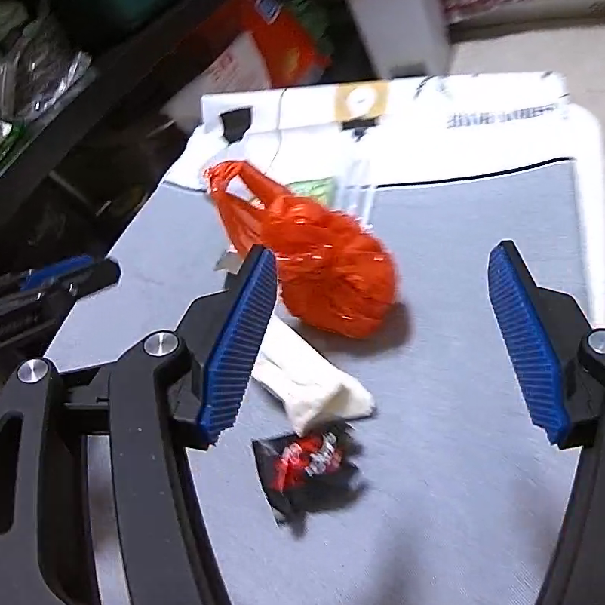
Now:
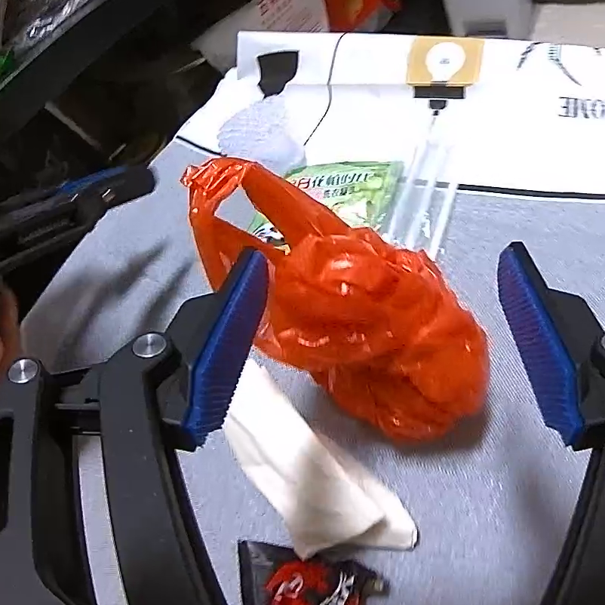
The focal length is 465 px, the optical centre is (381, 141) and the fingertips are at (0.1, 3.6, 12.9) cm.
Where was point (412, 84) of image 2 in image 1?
[339, 121]
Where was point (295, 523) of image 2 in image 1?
[290, 400]
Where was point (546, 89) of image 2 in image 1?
[437, 110]
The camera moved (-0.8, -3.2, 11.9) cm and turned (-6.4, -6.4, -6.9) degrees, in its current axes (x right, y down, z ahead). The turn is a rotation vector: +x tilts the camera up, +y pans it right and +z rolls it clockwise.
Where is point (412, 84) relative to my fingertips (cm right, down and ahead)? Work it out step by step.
Same point in image 1: (339, 121)
Lens distortion: small
Corrected for the turn = (339, 121) rotated by (6.4, 6.4, 6.9) degrees = (397, 67)
Disparity in y = 67 - 84 = -17 px
Pixels from centre = 67 - 141 = -74 px
Depth = (focal length × move down - pixels from centre × move ahead) / disparity = (465 × (-3.2) - (-74) × 11.9) / (-17) = (-1488 - (-880.6)) / (-17) = -607.4 / (-17) = 35.7 cm
Right of the camera = (x - centre x) × depth / focal length = (412 - 381) × 35.7 / 465 = 2.4 cm
Down from the camera = (y - centre y) × depth / focal length = (84 - 141) × 35.7 / 465 = -4.4 cm
Offset = (right, down, depth) - fingertips = (2.4, -4.4, 35.7) - (0.1, 3.6, 12.9) = (2.3, -8.0, 22.8) cm
Would closing now pinch that exact spot? no
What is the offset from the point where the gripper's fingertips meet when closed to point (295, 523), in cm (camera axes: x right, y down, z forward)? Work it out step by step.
Same point in image 1: (290, 400)
Lens distortion: too large to triangulate
Depth by eye ≈ 13.1 cm
Right of the camera ≈ -3.3 cm
Down from the camera ≈ 14.7 cm
Offset = (right, down, depth) - fingertips = (-3.3, 14.7, 13.1) - (0.1, 3.6, 12.9) = (-3.4, 11.1, 0.2) cm
Would closing now pinch that exact spot? no
